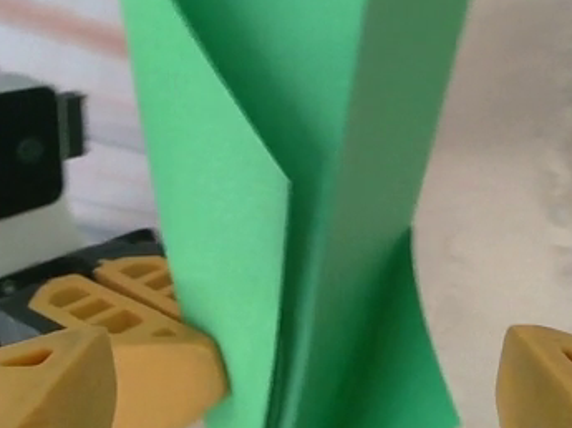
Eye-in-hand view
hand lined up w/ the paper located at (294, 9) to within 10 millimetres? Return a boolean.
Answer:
False
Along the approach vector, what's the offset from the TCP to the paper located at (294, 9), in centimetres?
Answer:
Around 6.2 centimetres
